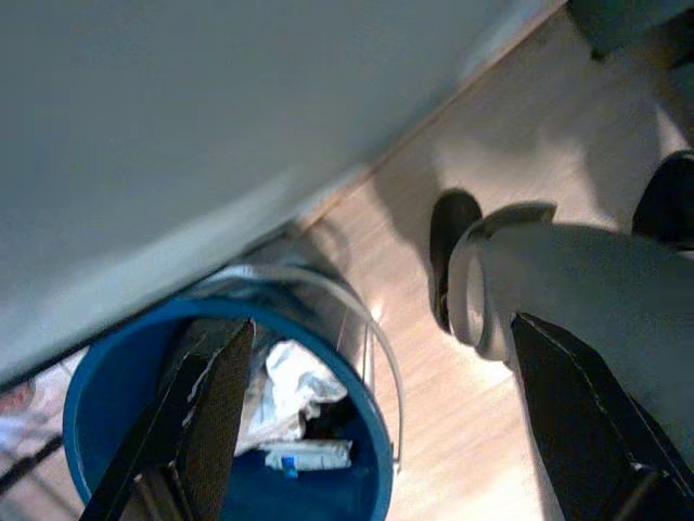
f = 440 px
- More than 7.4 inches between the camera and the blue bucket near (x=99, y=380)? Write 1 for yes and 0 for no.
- 1
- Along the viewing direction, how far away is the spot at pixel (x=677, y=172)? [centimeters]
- Around 54.0 centimeters.
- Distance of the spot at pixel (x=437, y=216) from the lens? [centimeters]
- The depth is 57.8 centimeters.
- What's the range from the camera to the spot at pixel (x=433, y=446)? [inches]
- 26.0 inches.
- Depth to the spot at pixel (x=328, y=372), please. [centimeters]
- Depth: 45.9 centimeters.
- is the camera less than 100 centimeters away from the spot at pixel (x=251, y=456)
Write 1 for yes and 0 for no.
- 1
